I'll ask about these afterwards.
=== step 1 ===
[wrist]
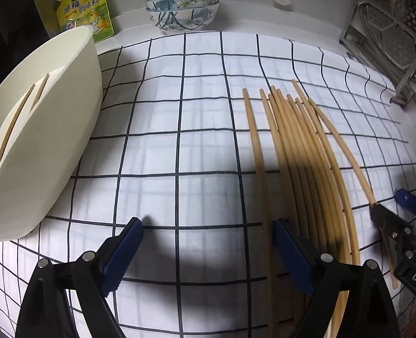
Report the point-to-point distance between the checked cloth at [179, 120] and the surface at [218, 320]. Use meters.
~0.160 meters.
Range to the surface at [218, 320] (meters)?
~0.089 meters.
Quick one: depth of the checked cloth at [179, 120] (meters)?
~0.154 meters.
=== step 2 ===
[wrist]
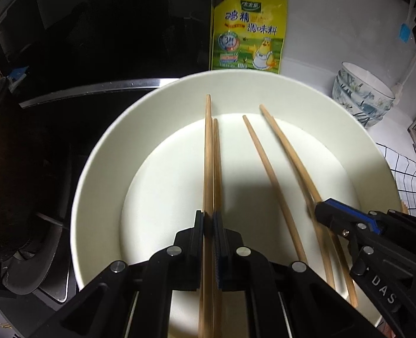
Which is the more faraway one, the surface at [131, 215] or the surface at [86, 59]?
The surface at [86, 59].
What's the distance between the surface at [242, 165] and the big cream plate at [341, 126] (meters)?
~0.130 meters.
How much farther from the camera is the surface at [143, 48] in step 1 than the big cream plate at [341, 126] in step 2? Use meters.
0.027 meters.
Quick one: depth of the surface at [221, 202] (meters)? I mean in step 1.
~0.125 meters.
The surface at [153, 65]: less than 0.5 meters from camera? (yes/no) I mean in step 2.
Yes.
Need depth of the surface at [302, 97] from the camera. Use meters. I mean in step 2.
~0.176 meters.
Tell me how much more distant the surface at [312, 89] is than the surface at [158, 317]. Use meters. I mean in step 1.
~0.091 meters.
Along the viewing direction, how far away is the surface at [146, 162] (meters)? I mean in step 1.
~0.137 meters.
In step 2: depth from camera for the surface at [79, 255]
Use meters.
~0.081 meters.
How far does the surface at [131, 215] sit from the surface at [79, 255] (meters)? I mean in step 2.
~0.070 meters.
